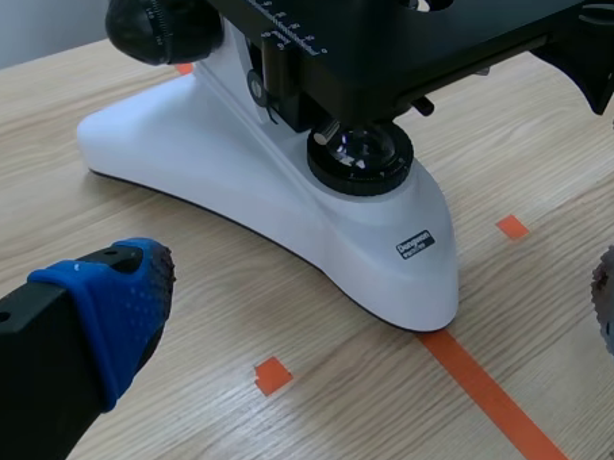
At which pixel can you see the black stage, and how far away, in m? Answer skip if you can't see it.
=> (484, 15), 0.23 m
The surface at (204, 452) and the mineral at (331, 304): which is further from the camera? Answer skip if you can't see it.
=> skip
